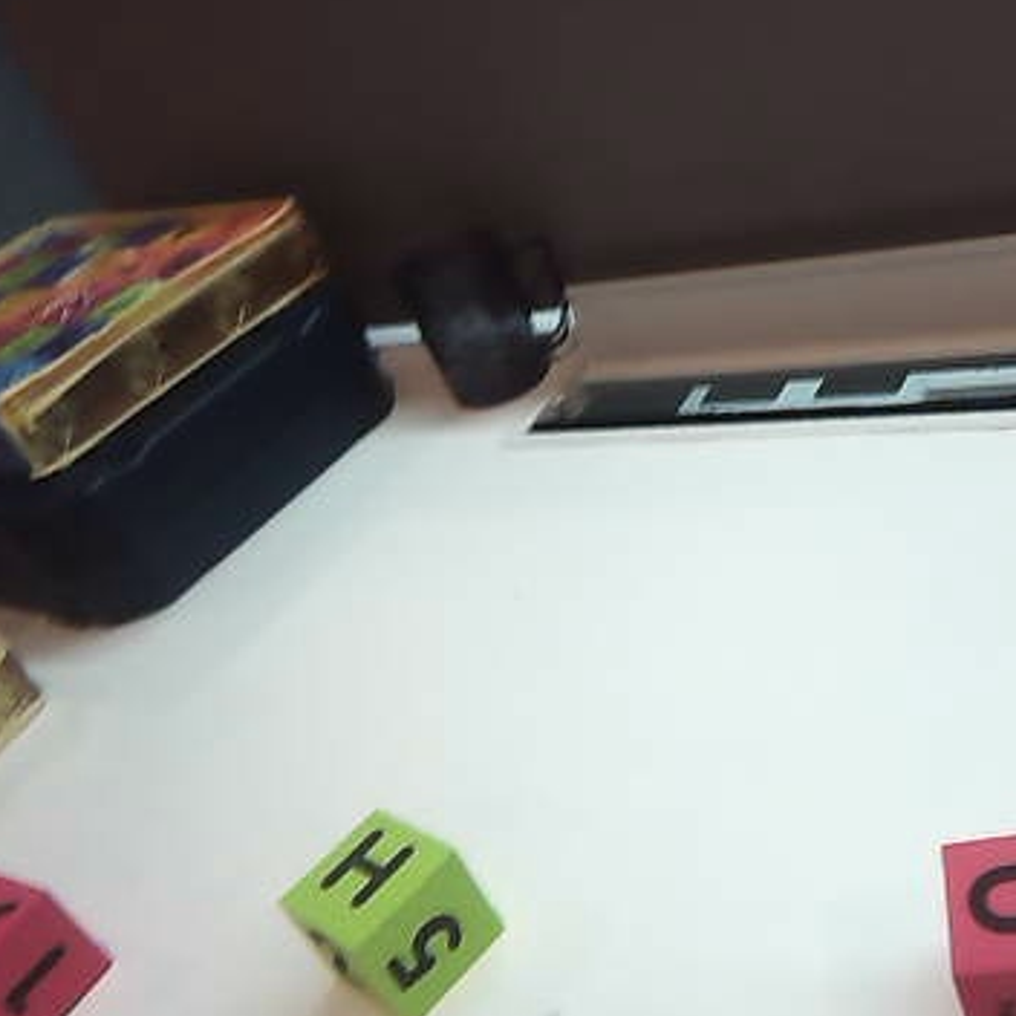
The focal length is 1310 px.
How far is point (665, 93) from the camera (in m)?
0.791
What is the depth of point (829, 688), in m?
0.569
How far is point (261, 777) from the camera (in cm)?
64.6
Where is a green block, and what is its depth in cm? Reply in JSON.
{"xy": [391, 904], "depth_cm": 47.5}
